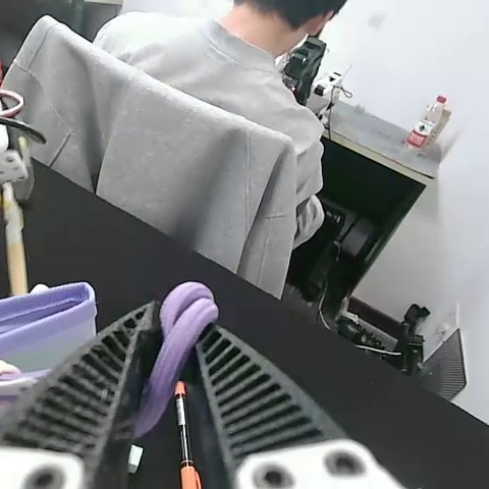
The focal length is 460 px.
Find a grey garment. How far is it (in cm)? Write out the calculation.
Position in the image: (204, 173)
Edges: (12, 65), (296, 224)
Apparent span = sqrt((296 - 12)^2 + (224 - 65)^2) = 325 px
True span ≈ 53.5 cm
Depth = focal length * true span / apparent span = 460 * 53.5 / 325 = 75.7 cm
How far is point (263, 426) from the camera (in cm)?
9.0
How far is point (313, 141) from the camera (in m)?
0.808
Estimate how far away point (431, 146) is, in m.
1.886
